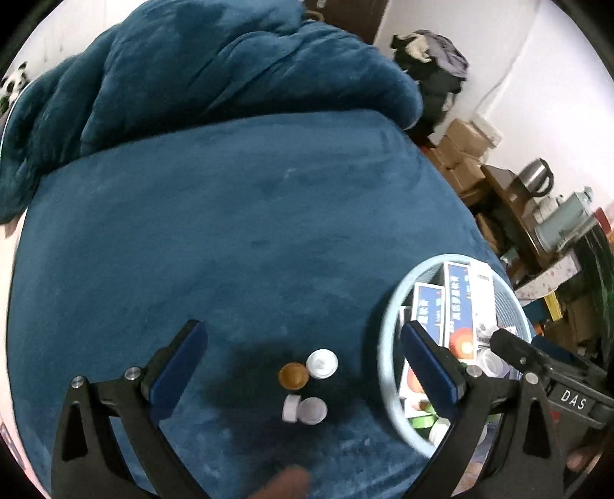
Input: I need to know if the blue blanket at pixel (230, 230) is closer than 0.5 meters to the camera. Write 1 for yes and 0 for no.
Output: 1
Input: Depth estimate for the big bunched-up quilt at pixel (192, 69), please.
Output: 0.31 meters
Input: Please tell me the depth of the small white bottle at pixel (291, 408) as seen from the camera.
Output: 0.19 meters
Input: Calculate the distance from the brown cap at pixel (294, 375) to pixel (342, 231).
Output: 0.21 meters
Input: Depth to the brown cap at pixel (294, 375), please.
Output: 0.22 meters
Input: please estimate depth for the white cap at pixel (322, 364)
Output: 0.23 meters
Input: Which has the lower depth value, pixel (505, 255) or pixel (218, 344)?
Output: pixel (218, 344)
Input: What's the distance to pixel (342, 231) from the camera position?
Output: 0.34 meters
